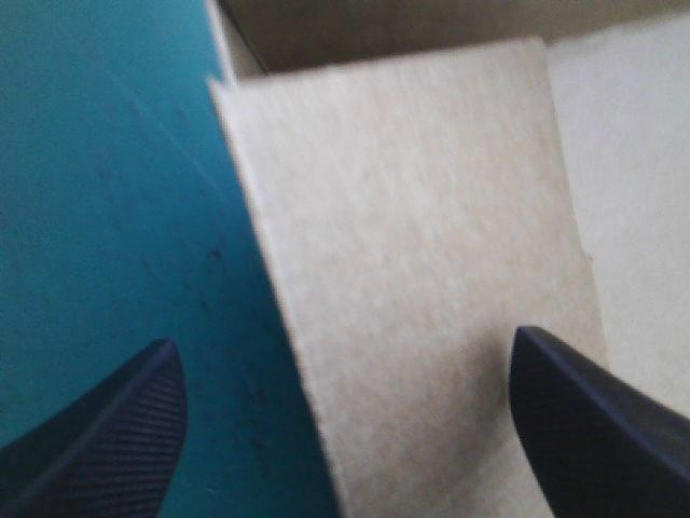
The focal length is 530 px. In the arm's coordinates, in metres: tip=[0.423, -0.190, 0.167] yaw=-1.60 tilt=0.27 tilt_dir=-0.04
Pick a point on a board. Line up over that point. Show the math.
Board: at (421, 271)
Spot straight below the gripper: (347, 372)
Gap right in the image ≈ 0.015 m
Gap up in the image ≈ 0.023 m
Image right, in the arm's axes = (cos(yaw), sin(yaw)) = (cos(-1.60), sin(-1.60)) = (-0.029, -1.000)
Image up, in the arm's axes = (-sin(yaw), cos(yaw)) = (1.000, -0.029)
Move = gap right × image right + gap up × image up = 0.015 × (-0.029, -1.000) + 0.023 × (1.000, -0.029) = (0.023, -0.016) m
New position = tip + move = (0.423, -0.190) + (0.023, -0.016) = (0.446, -0.206) m
Length of the move = √(0.023² + (-0.016)²) = 0.028 m
Already lined up (within 0.02 m)? 0.028 ≥ 0.02, so no
